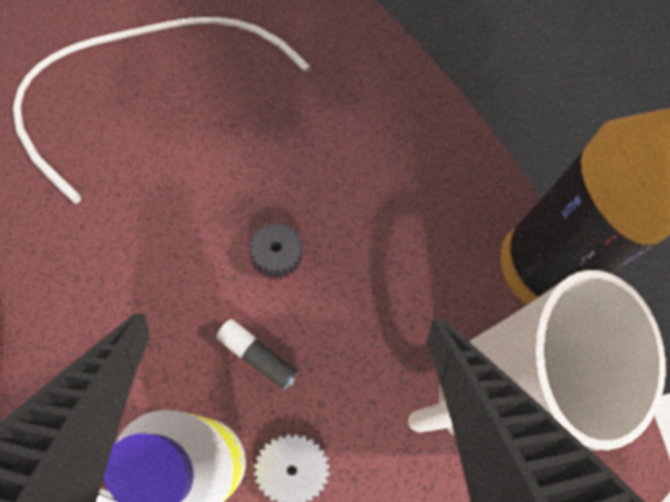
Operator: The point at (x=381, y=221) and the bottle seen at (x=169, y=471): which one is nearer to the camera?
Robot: bottle seen at (x=169, y=471)
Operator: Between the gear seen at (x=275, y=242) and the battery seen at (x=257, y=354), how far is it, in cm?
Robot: 7.2
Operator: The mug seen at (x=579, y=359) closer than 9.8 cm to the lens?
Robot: No.
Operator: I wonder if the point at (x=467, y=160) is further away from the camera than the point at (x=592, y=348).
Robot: Yes.
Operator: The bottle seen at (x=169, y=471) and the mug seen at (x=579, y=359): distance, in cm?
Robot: 21.5
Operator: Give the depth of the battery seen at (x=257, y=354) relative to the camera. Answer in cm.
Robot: 23.2
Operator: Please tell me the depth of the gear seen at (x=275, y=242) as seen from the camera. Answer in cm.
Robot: 26.5
